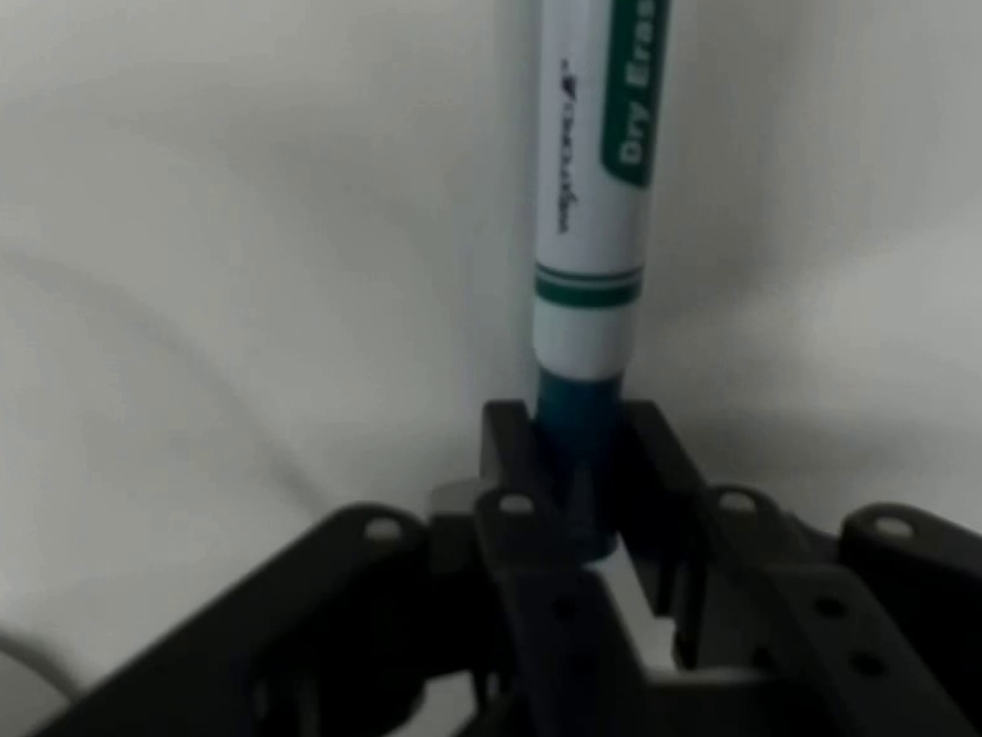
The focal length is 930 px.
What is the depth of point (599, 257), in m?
0.134
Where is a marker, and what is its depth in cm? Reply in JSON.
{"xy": [615, 73], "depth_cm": 12.2}
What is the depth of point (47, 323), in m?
0.172
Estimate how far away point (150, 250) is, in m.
0.167
